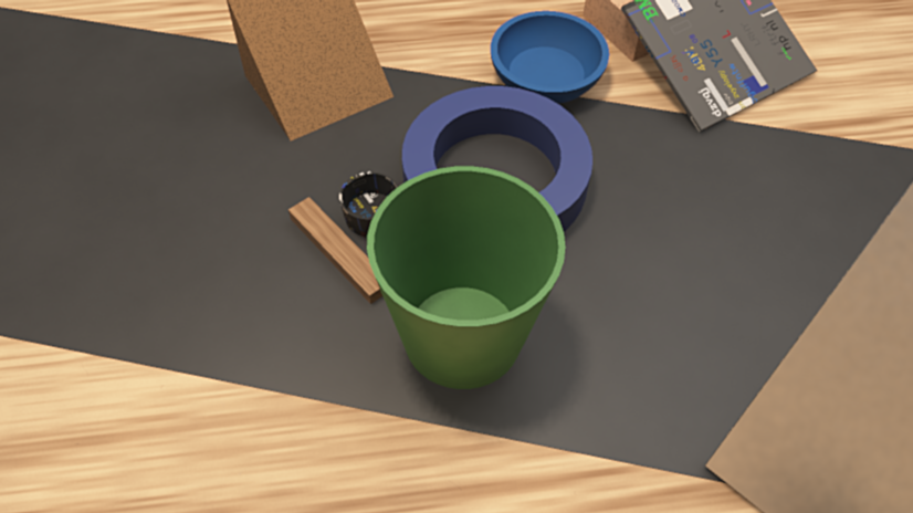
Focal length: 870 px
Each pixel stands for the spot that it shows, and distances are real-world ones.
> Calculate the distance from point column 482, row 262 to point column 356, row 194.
100 mm
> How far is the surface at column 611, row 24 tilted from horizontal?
90°
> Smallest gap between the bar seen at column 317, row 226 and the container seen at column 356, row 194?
7 mm
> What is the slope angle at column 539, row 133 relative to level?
90°
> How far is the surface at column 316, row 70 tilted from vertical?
45°
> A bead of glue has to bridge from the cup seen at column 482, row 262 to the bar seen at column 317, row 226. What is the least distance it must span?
16 mm
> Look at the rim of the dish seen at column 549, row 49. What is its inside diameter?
69 mm
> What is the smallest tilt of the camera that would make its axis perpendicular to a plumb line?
55°
